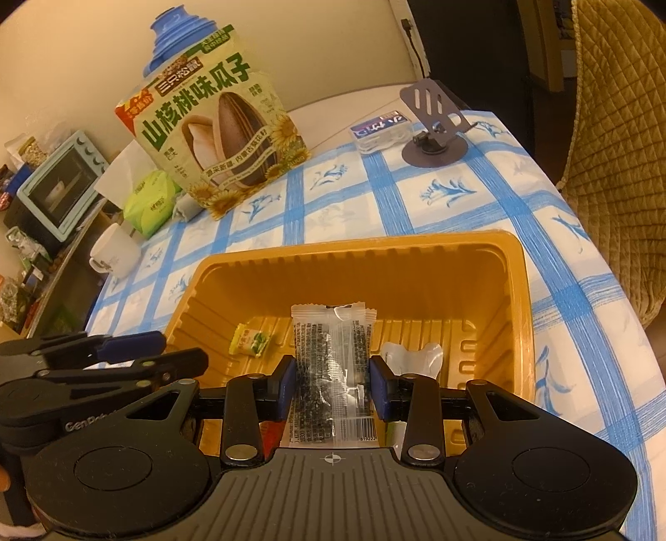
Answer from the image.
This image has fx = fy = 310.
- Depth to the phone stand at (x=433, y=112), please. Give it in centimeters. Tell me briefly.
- The z-distance from the camera to the phone stand at (x=433, y=112) is 30.2 cm.
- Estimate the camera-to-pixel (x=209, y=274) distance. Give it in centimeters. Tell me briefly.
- From where the picture was taken, pixel (x=209, y=274) is about 28.0 cm away.
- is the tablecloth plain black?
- no, it's blue and white
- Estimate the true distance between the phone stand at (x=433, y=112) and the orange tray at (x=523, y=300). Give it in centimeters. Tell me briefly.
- Between the phone stand at (x=433, y=112) and the orange tray at (x=523, y=300), the distance is 26.0 cm.
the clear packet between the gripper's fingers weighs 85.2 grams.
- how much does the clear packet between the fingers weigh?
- 85.2 grams
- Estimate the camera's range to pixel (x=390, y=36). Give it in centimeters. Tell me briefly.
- The range from the camera to pixel (x=390, y=36) is 77.3 cm.
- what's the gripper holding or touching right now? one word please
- packet
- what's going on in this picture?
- a black robot gripper is reaching into a yellow-orange tray of small packets on a table with a blue and white checked cloth, with a big snack bag and other household items behind it.
